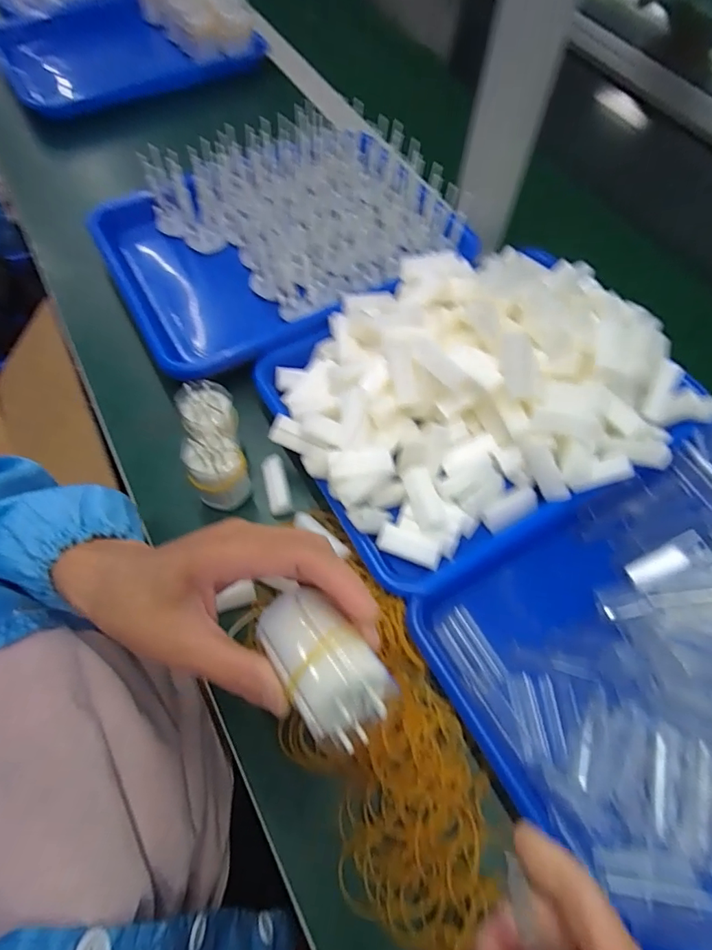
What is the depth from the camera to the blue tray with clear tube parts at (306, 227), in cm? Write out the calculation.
Edges: (129, 316), (438, 171)
Real span across the view ≈ 33.3 cm
Span in pixels = sqrt((438 - 129)^2 + (316 - 171)^2) = 341 px
Focal length ≈ 510 px
Distance = focal length * real span / span in pixels = 510 * 33.3 / 341 = 49.8 cm
